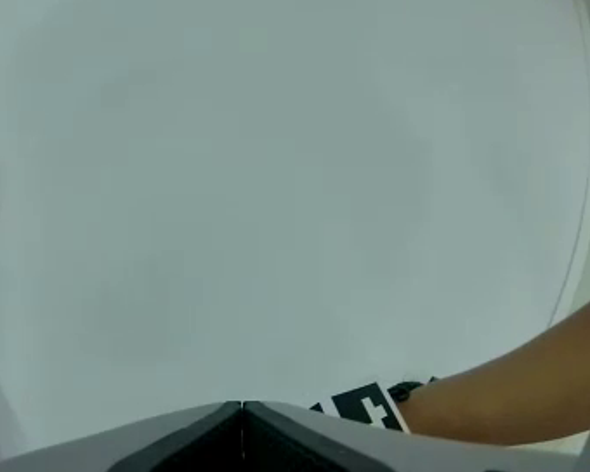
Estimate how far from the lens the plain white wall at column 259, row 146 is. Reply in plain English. 0.409 meters from the camera.
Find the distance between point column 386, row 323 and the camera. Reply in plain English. Close to 0.476 meters.
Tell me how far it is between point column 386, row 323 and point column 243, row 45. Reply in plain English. It's about 0.545 meters.
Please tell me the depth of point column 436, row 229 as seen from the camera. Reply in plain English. I'd say 0.480 meters.
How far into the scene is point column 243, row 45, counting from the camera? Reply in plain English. Its depth is about 0.392 meters.
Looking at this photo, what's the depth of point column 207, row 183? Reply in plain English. The depth is 0.398 meters.
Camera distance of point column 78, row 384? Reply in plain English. Point column 78, row 384 sits about 0.367 meters away.
